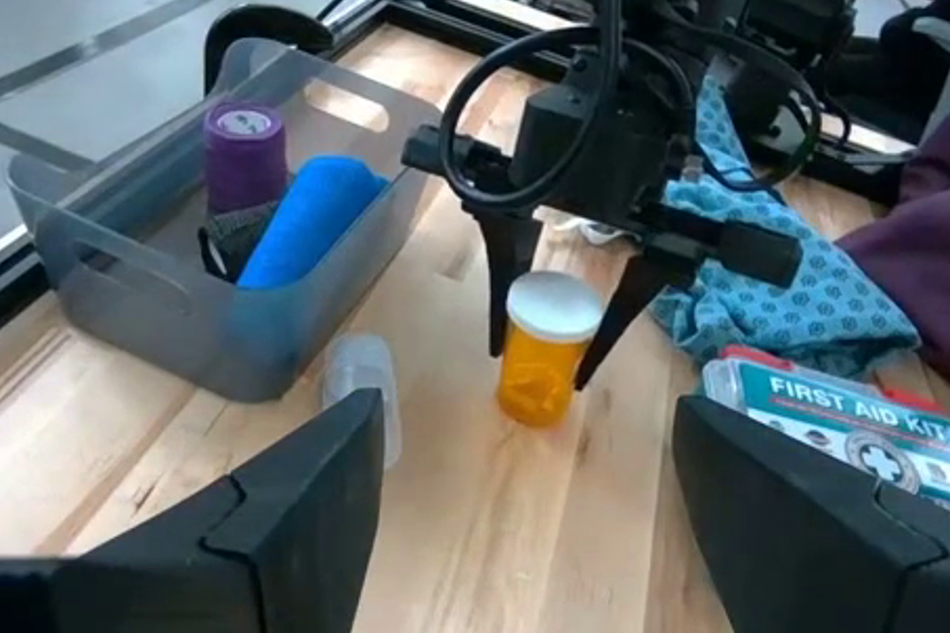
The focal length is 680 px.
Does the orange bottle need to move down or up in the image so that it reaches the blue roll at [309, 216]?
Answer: Up
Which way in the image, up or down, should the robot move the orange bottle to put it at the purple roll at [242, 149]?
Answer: Up
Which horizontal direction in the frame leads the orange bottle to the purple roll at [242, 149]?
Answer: Left
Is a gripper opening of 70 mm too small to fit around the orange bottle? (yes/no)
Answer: No
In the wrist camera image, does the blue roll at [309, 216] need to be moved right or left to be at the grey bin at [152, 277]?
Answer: Left
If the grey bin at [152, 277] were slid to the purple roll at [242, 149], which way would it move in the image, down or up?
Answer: Up
